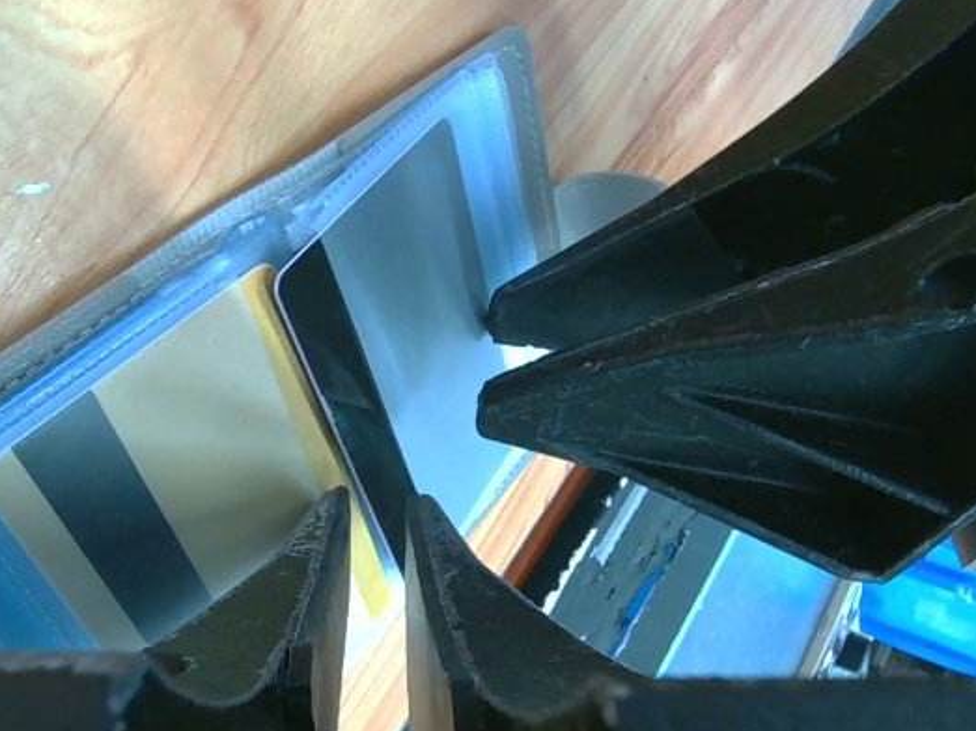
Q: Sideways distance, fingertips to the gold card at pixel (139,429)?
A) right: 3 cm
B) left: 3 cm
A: B) left: 3 cm
